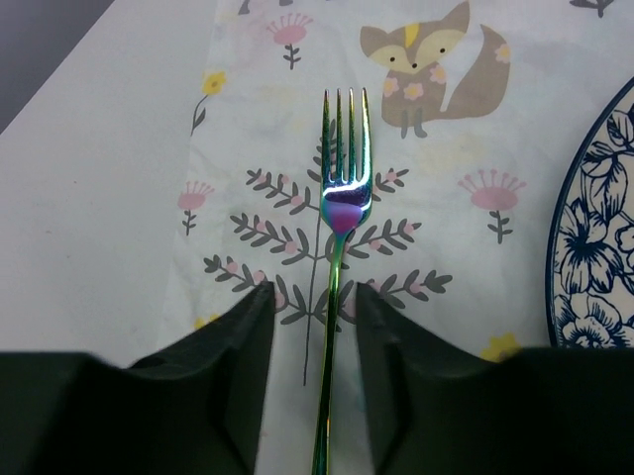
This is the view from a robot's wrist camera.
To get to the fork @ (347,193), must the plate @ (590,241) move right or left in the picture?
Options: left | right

left

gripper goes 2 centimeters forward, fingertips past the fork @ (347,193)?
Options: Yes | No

No

